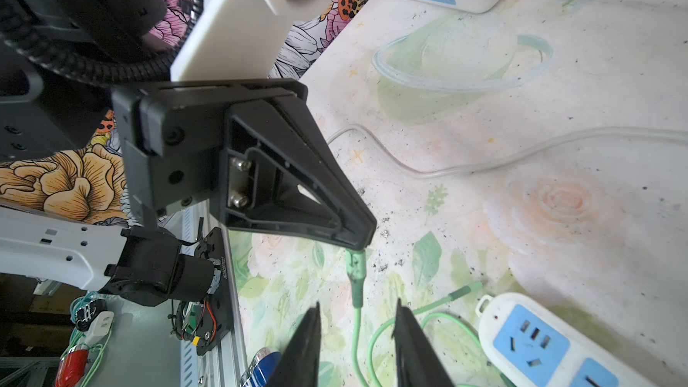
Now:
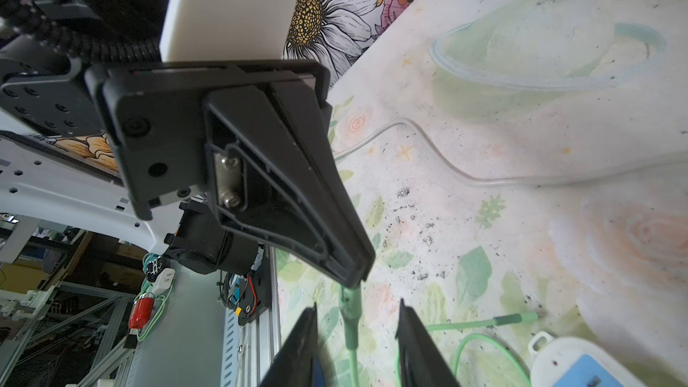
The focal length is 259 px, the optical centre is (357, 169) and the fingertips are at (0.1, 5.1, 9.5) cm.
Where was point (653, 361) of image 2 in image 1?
[566, 301]
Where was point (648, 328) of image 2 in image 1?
[560, 275]
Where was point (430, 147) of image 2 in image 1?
[380, 148]
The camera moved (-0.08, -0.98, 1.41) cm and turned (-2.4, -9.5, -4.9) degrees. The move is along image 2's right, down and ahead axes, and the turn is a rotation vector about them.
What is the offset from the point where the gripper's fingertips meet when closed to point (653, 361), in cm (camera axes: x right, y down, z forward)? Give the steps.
In image 1: (566, 301)
Lens distortion: small, but non-square pixels can throw off triangulation
Estimated depth ≈ 16.0 cm
Right of the camera ≈ 18.4 cm
Down from the camera ≈ 11.0 cm
Offset = (right, down, depth) − fingertips = (18.4, 11.0, 16.0) − (0.1, 5.1, 9.5) = (18.3, 5.9, 6.5) cm
Between the fingers? no
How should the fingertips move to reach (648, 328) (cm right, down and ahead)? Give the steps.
In image 1: (560, 275)
Lens distortion: small
With the camera's turn undone = (560, 275) rotated by (2.4, 9.5, 4.9) degrees = (624, 300)
Shift in y = 300 − 328 = -28 px
Pixels from centre = 300 − 169 = 131 px
Depth = (focal length × move down − pixels from centre × move ahead) / shift = (259 × (-0.98) − 131 × 1.41) / (-28) = (-253.82 − 184.71) / (-28) = -438.53 / (-28) = 15.7 cm
Right of the camera ≈ 17.7 cm
Down from the camera ≈ 8.9 cm
Offset = (right, down, depth) − fingertips = (17.7, 8.9, 15.7) − (0.1, 5.1, 9.5) = (17.6, 3.8, 6.2) cm
Between the fingers? no
